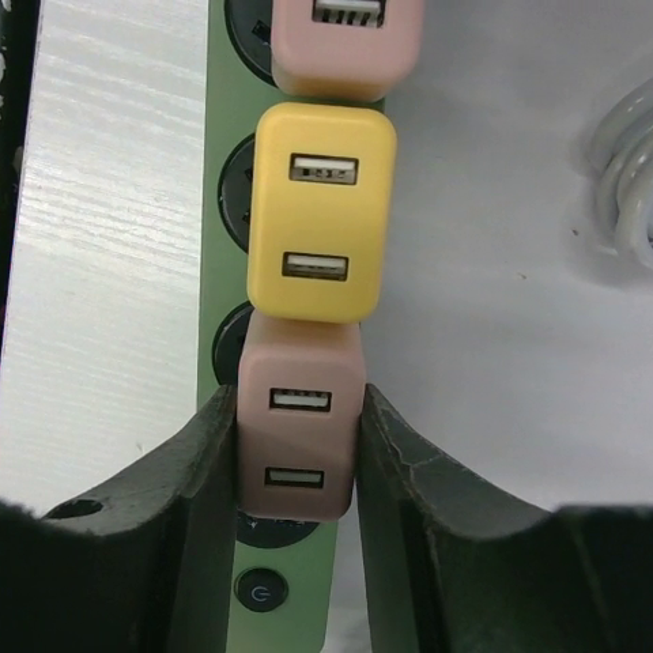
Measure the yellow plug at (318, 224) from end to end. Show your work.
Real span ≈ 3.9 cm
Edge pixels: (310, 319), (329, 106)
Apparent span = √((329 - 310)² + (319 - 106)²) = 214 px
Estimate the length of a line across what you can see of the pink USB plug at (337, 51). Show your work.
Real span ≈ 2.5 cm
Edge pixels: (272, 51), (418, 51)
Apparent span = 418 - 272 = 146 px
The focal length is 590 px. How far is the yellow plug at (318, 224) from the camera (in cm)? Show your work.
Depth = focal length × real span / apparent span = 590 × 3.9 / 214 = 10.8 cm
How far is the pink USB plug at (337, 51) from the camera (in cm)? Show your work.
Depth = focal length × real span / apparent span = 590 × 2.5 / 146 = 10.1 cm
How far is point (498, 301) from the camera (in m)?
0.190
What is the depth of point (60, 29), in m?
0.169
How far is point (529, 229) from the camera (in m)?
0.183
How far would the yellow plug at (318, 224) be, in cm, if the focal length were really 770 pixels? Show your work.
Depth = focal length × real span / apparent span = 770 × 3.9 / 214 = 14.0 cm
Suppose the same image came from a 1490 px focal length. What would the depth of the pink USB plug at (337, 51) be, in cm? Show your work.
Depth = focal length × real span / apparent span = 1490 × 2.5 / 146 = 25.5 cm
